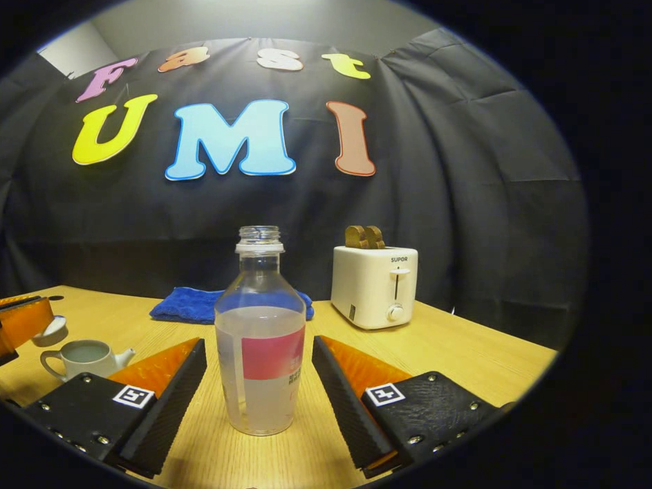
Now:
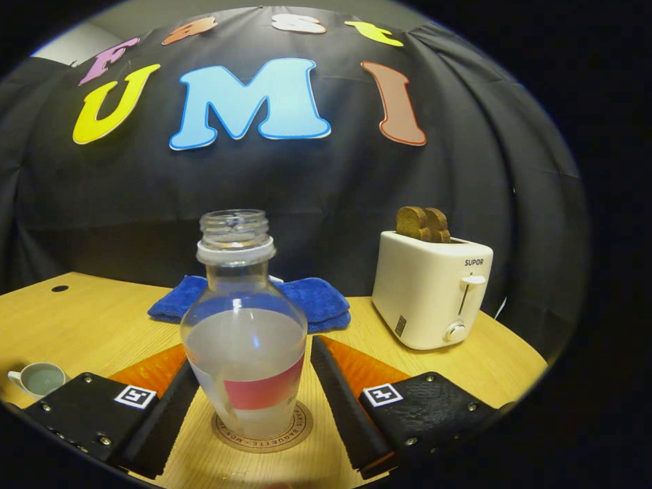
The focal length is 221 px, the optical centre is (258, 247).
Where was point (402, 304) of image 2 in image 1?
[351, 296]
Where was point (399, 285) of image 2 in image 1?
[347, 282]
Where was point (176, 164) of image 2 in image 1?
[170, 191]
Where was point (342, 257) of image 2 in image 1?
[305, 268]
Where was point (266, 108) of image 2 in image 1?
[246, 147]
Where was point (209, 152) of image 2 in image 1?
[198, 183]
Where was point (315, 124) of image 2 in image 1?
[284, 162]
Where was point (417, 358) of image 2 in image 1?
[371, 336]
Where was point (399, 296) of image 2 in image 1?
[348, 290]
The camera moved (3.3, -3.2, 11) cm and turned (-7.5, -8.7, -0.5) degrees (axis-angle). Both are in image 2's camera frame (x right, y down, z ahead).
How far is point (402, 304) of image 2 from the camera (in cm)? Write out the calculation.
In image 1: (351, 296)
Lens distortion: too large to triangulate
Depth ≈ 25.1 cm
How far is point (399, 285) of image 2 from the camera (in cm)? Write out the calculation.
In image 1: (347, 282)
Lens distortion: too large to triangulate
Depth ≈ 26.9 cm
